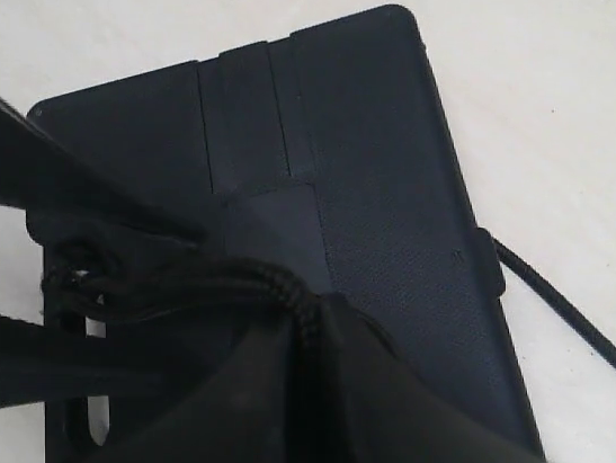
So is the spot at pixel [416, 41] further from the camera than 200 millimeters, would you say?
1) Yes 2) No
1
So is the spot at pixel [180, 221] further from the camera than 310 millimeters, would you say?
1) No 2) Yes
1
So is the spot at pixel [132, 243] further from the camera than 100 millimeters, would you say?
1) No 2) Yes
2
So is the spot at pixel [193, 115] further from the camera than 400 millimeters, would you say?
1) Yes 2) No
2
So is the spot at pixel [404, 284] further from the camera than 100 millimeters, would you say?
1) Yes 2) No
1
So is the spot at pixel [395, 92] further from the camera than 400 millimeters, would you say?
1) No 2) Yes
1
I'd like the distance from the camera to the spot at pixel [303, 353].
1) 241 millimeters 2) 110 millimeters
2
